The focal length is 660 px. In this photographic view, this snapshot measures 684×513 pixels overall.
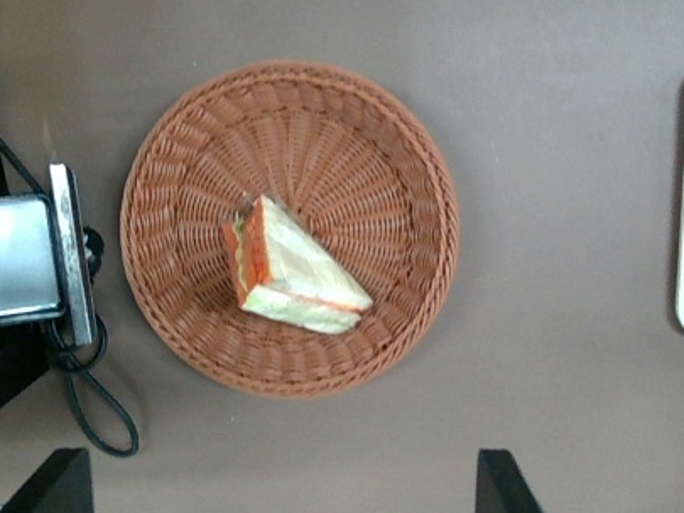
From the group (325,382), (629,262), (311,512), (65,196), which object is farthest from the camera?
(311,512)

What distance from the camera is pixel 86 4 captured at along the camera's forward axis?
0.58 meters

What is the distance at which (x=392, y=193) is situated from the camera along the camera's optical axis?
599 mm

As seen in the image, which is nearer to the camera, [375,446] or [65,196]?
[65,196]

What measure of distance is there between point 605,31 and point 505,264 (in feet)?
0.76

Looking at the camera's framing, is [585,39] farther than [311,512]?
No

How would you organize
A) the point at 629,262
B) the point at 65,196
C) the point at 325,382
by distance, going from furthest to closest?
the point at 629,262, the point at 325,382, the point at 65,196

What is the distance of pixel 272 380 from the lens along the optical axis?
59.3 cm

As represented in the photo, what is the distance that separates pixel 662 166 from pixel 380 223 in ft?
0.89

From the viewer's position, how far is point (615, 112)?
605 millimetres

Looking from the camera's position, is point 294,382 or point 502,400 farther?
point 502,400

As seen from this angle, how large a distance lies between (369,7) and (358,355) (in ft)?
1.03

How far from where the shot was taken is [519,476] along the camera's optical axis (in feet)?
0.43

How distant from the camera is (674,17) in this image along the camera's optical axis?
1.940 ft

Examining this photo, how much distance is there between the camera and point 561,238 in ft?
2.05

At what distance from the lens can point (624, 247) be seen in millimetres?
627

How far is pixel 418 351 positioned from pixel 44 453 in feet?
1.27

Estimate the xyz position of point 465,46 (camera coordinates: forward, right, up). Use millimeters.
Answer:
(594, 112, 191)

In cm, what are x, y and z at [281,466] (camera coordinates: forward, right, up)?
(66.1, -6.1, -21.2)

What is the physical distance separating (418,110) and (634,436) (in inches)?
15.41

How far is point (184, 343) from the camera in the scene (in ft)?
1.91

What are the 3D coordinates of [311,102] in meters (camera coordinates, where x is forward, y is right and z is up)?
(0.575, -0.027, 0.136)

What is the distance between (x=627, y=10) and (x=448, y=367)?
0.37m
